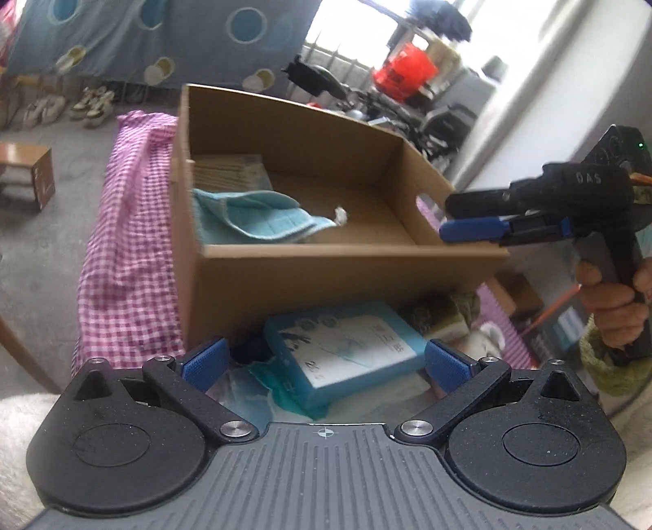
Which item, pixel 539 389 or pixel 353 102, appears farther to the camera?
pixel 353 102

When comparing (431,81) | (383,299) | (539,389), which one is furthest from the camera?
(431,81)

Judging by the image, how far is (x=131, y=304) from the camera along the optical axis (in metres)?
0.216

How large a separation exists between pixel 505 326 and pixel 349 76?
5.960ft

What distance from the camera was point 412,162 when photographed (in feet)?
1.549

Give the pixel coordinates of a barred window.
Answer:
(350, 36)

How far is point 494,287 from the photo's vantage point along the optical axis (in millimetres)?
1103

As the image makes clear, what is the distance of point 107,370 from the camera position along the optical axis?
7.4 cm

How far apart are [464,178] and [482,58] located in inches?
43.39

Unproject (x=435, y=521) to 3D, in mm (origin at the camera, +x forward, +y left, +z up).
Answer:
(35, -18, -41)

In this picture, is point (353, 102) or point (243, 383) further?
point (353, 102)

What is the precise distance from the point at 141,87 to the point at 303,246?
1.776 meters

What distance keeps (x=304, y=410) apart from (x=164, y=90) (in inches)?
72.33

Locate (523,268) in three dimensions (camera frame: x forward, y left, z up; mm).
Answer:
(1262, -942, 3)

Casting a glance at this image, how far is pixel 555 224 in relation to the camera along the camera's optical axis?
19.2 centimetres

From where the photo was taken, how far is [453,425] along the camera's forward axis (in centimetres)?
6.3

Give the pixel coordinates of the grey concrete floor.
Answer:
(36,244)

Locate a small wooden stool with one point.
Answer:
(42,178)

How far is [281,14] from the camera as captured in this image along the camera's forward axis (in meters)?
1.191

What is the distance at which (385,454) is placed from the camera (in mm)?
53
